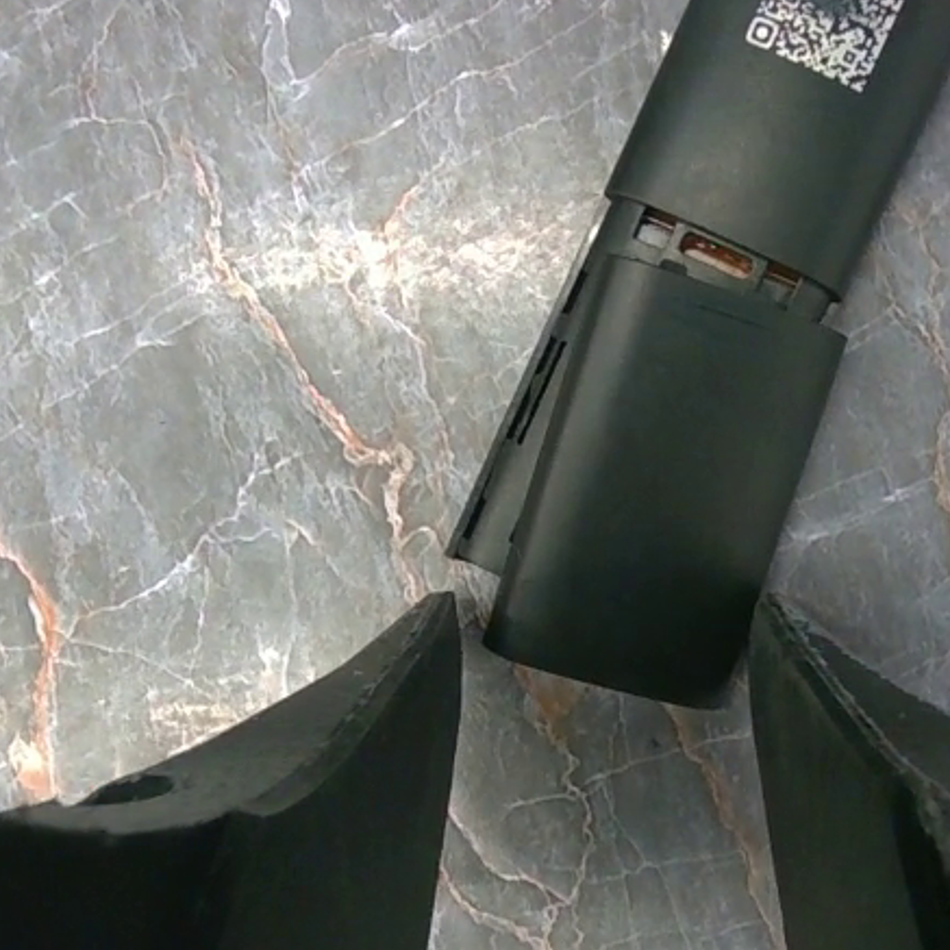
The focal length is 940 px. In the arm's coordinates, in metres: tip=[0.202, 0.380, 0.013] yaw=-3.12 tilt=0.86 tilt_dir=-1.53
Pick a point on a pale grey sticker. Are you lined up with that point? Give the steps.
Pale grey sticker: at (801, 29)
Spot straight below the gripper: (604, 610)
Error right in the image ≈ 0.029 m
Error up in the image ≈ 0.085 m
Image right, in the arm's axes = (cos(yaw), sin(yaw)) = (cos(-3.12), sin(-3.12)) = (-1.000, -0.022)
Image up, in the arm's axes = (-sin(yaw), cos(yaw)) = (0.022, -1.000)
Move = error right × image right + error up × image up = 0.029 × (-1.000, -0.022) + 0.085 × (0.022, -1.000) = (-0.027, -0.086) m
Target = tip + move = (0.202, 0.380) + (-0.027, -0.086) = (0.175, 0.294) m
Length of the move = √((-0.027)² + (-0.086)²) = 0.090 m
Lined up (within 0.02 m)? 0.090 ≥ 0.02, so no
